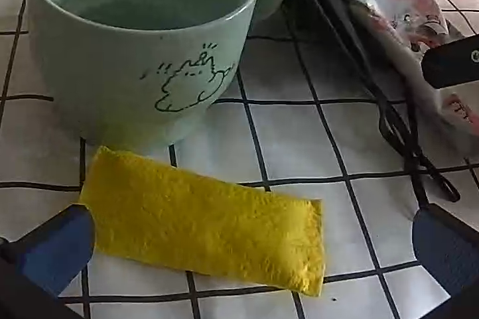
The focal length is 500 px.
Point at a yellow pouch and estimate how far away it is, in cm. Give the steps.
Position in the image: (154, 212)
Opposite edges: (81, 194), (323, 252)
Size in pixels = √((323 - 81)² + (252 - 194)²) = 249 px
True size ≈ 9.2 cm
Distance from the camera = focal length · true size / size in pixels = 500 · 9.2 / 249 = 18.5 cm
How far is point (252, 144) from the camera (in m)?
0.22
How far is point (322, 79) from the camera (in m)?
0.27
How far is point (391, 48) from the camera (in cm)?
26.3
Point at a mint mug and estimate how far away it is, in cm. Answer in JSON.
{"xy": [139, 0], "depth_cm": 21.8}
